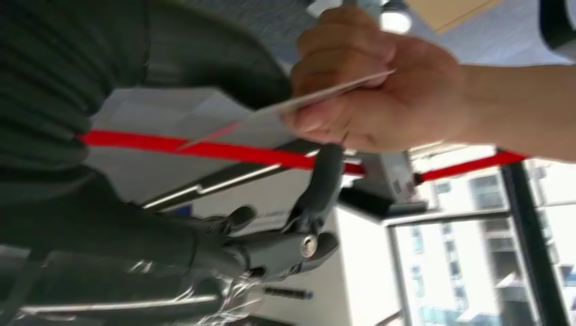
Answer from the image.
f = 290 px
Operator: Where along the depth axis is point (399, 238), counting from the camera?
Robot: 3.56 m.
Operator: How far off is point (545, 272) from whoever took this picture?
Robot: 2.50 m.
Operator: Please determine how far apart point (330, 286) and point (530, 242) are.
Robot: 1.84 m.
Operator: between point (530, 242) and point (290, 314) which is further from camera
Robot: Point (290, 314).
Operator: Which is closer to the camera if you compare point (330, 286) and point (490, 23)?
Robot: Point (490, 23).
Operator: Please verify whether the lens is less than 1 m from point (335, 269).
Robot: No.
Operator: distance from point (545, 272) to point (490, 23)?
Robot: 2.17 m.
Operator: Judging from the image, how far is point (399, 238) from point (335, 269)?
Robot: 1.11 m.
